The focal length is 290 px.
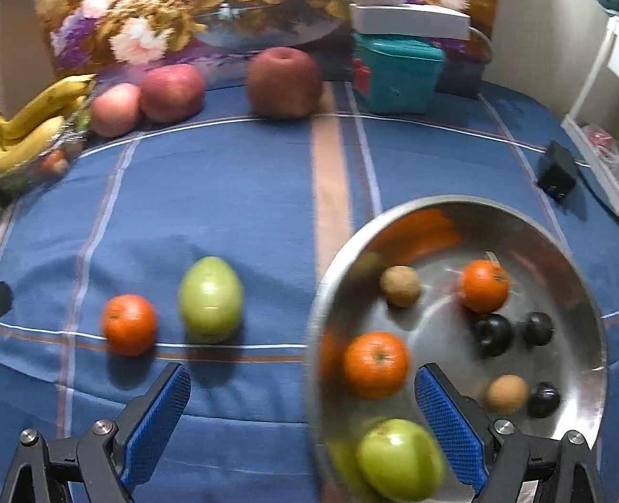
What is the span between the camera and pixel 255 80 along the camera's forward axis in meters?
0.237

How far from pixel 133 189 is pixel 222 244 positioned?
4.79 inches

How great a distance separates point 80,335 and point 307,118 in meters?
0.279

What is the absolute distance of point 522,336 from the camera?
16.7 cm

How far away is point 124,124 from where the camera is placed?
0.884ft

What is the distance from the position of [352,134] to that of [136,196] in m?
0.206

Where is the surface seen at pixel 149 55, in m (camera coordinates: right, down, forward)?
(-0.193, -0.254, 0.265)

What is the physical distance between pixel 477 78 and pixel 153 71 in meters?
0.398

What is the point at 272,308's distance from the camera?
178 mm

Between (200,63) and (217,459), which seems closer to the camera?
(217,459)

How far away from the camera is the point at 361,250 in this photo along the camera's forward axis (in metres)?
0.165

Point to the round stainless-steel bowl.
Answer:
(588,320)

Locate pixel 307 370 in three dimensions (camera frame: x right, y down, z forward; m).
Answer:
(-0.001, 0.057, 0.132)

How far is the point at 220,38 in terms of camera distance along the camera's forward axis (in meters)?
0.267

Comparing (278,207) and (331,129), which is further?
(331,129)

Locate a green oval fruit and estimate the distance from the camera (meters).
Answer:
(210, 298), 0.149 meters

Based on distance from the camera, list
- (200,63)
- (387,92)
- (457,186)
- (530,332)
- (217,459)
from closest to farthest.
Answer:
(217,459), (530,332), (457,186), (387,92), (200,63)

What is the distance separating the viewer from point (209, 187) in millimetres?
226

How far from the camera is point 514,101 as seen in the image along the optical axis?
0.339m
